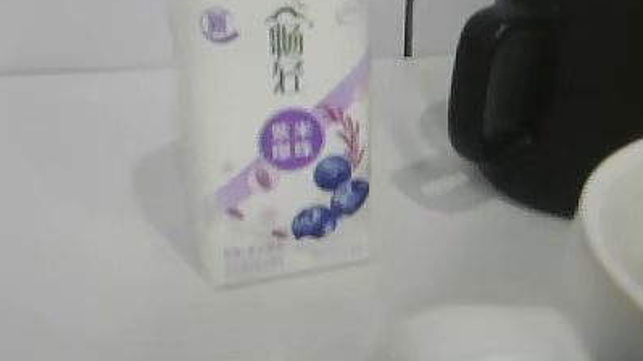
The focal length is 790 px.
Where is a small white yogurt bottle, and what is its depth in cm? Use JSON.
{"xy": [276, 102], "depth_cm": 21.8}
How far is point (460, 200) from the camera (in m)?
0.289
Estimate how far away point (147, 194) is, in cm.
29.2
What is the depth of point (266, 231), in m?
0.234
